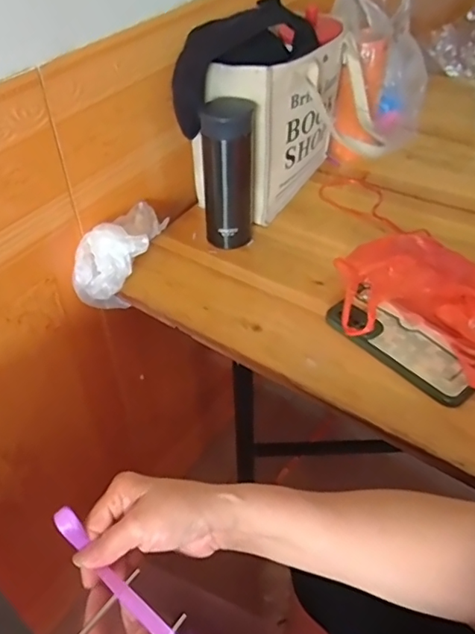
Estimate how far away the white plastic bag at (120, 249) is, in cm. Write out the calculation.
Endpoints: (141, 201), (92, 307)
Actual size ≈ 15.8 cm
Size in the image = √((141 - 92)² + (307 - 201)²) = 117 px
Focal length ≈ 520 px
Distance = focal length · actual size / size in the image = 520 · 15.8 / 117 = 70.2 cm
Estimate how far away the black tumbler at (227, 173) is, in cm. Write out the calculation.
Endpoints: (227, 97), (227, 249)
Actual size ≈ 19.8 cm
Size in the image = 249 - 97 = 152 px
Distance = focal length · actual size / size in the image = 520 · 19.8 / 152 = 67.7 cm
